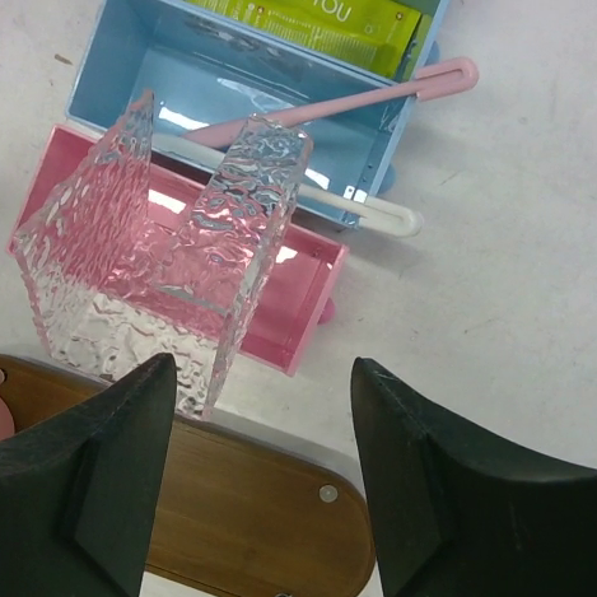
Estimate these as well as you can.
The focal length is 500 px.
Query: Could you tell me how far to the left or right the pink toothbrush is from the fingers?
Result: 3.5 in to the right to line up with the pink toothbrush.
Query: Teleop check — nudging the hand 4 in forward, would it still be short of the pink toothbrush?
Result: Yes
